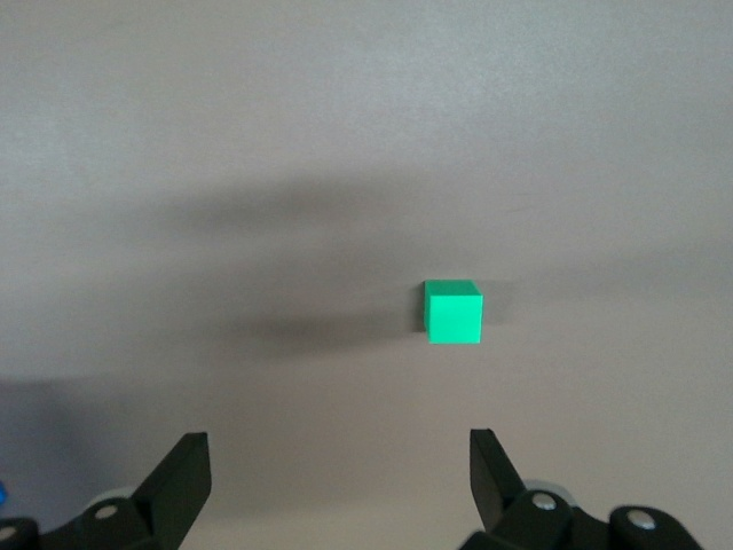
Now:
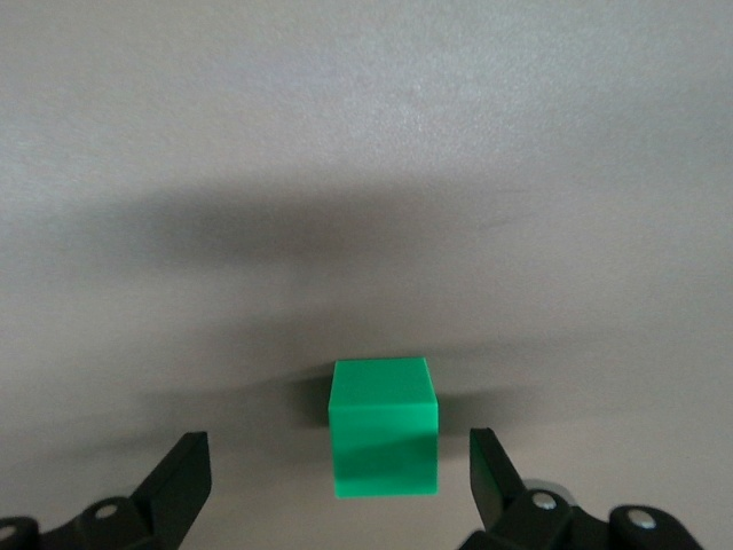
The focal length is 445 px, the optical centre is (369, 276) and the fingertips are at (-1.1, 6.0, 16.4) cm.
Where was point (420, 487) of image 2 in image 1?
[471, 338]
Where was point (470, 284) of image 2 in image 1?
[494, 241]
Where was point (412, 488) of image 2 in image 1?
[467, 339]
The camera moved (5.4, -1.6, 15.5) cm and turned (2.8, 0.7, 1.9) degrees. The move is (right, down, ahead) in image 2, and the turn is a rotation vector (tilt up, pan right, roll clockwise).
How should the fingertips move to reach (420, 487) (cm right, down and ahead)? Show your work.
In image 1: (471, 338)
Lens distortion: small
Without the rotation = (471, 338) rotated by (-2.8, -0.7, -1.9) degrees = (468, 357)
Shift in y = 357 - 487 = -130 px
Pixels from centre = 357 - 276 = 81 px
Depth = (focal length * move down - pixels from centre * move ahead) / shift = (445 * (-1.6) - 81 * 15.5) / (-130) = (-712 - 1255.5) / (-130) = -1967.5 / (-130) = 15.1 cm
Right of the camera = (x - centre x) * depth / focal length = (420 - 369) * 15.1 / 445 = 1.7 cm
Down from the camera = (y - centre y) * depth / focal length = (487 - 276) * 15.1 / 445 = 7.2 cm
From the fingertips = (right, down, depth) - fingertips = (1.7, 7.2, 15.1) - (-1.1, 6.0, 16.4) = (2.8, 1.2, -1.3) cm
Between the fingers? maybe
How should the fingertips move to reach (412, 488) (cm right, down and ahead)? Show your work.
In image 1: (467, 339)
Lens distortion: small
Without the rotation = (467, 339) rotated by (-2.8, -0.7, -1.9) degrees = (464, 358)
Shift in y = 358 - 488 = -130 px
Pixels from centre = 358 - 276 = 82 px
Depth = (focal length * move down - pixels from centre * move ahead) / shift = (445 * (-1.6) - 82 * 15.5) / (-130) = (-712 - 1271) / (-130) = -1983 / (-130) = 15.3 cm
Right of the camera = (x - centre x) * depth / focal length = (412 - 369) * 15.3 / 445 = 1.5 cm
Down from the camera = (y - centre y) * depth / focal length = (488 - 276) * 15.3 / 445 = 7.3 cm
From the fingertips = (right, down, depth) - fingertips = (1.5, 7.3, 15.3) - (-1.1, 6.0, 16.4) = (2.6, 1.3, -1.1) cm
Between the fingers? maybe
